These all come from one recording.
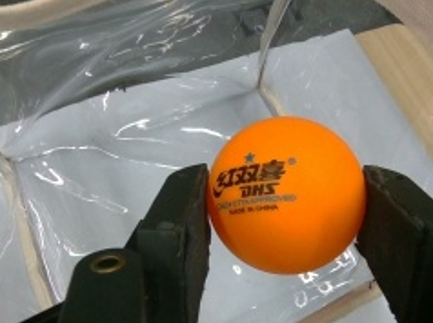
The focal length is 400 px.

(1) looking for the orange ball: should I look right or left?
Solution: right
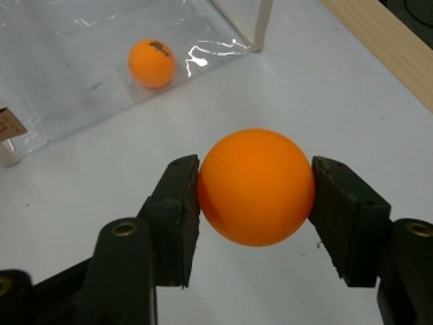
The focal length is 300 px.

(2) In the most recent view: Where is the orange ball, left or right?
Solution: left
